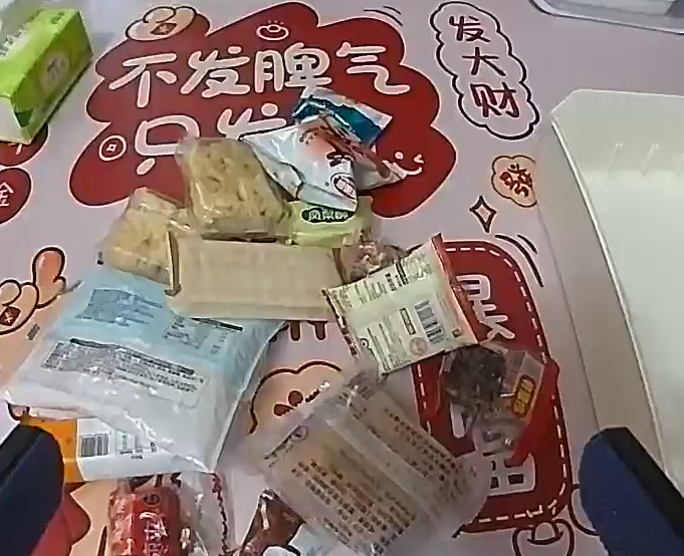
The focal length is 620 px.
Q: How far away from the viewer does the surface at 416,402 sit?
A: 15.2 in
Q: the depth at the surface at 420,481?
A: 12.3 in
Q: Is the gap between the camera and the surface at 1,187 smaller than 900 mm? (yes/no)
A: yes
